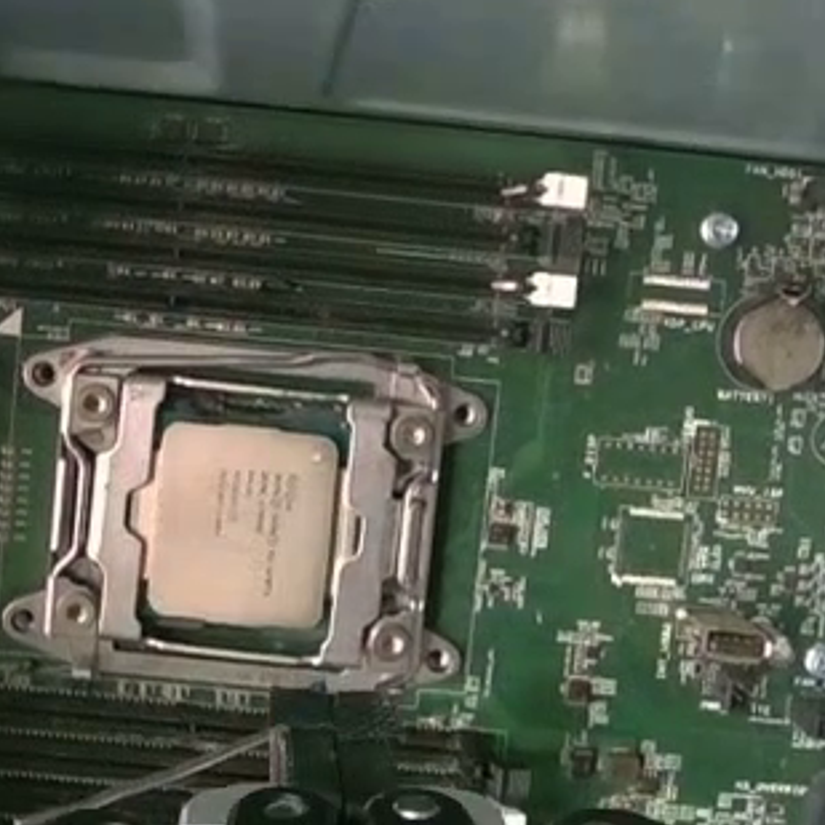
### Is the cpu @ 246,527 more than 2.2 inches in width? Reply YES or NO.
NO.

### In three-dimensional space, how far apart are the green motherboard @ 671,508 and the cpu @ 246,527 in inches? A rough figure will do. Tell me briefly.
I get 4 inches.

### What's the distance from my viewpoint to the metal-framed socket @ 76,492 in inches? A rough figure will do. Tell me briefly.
Depth: 9 inches.

